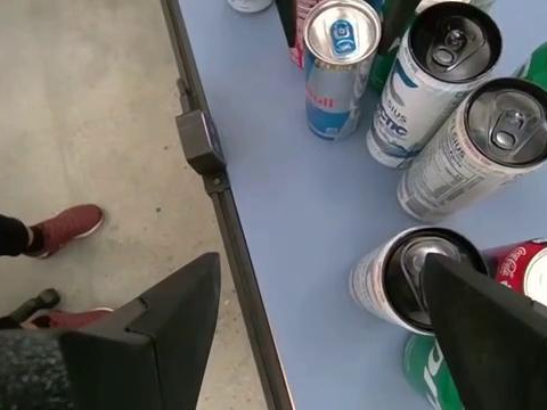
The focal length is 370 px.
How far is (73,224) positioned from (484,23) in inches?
39.00

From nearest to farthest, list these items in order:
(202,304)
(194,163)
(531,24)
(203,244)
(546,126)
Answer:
(202,304), (546,126), (194,163), (531,24), (203,244)

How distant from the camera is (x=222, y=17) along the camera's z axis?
405mm

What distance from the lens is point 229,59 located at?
39.1cm

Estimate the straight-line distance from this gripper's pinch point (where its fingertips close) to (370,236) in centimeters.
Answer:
23.6

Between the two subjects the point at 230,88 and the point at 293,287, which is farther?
the point at 230,88

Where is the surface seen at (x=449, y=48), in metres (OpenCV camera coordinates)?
(0.102, -0.091, 0.207)

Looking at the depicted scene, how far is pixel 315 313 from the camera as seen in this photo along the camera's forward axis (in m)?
0.32

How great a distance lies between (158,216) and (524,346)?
3.389 feet

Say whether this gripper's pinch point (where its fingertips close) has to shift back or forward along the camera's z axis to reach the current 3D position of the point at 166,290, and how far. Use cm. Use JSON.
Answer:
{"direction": "back", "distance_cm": 2.9}

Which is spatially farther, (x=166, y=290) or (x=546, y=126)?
(x=546, y=126)

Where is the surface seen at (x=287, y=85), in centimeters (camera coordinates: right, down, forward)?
(1.5, -12.2, 37.7)

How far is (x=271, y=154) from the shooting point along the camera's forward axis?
1.178 feet

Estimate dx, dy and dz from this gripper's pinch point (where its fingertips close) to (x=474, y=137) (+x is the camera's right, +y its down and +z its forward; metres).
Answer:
(0.093, -0.056, 0.086)

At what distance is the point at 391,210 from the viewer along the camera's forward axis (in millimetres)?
337

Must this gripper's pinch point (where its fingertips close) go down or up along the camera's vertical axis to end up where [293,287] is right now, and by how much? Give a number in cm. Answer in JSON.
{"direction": "down", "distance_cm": 5.4}

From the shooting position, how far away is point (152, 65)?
115.2 centimetres

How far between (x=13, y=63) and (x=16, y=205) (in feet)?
1.55

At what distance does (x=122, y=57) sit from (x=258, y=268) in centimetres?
108.3

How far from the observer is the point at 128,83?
1.14 metres

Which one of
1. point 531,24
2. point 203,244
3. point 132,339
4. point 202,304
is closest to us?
point 132,339

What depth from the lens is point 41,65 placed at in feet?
3.89

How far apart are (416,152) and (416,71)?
10.2 cm

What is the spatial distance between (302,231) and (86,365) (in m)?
0.30

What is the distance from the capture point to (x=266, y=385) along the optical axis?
30.8 cm

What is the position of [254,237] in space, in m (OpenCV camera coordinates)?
(-0.017, 0.030, 0.339)

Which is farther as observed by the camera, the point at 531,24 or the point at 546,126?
the point at 531,24
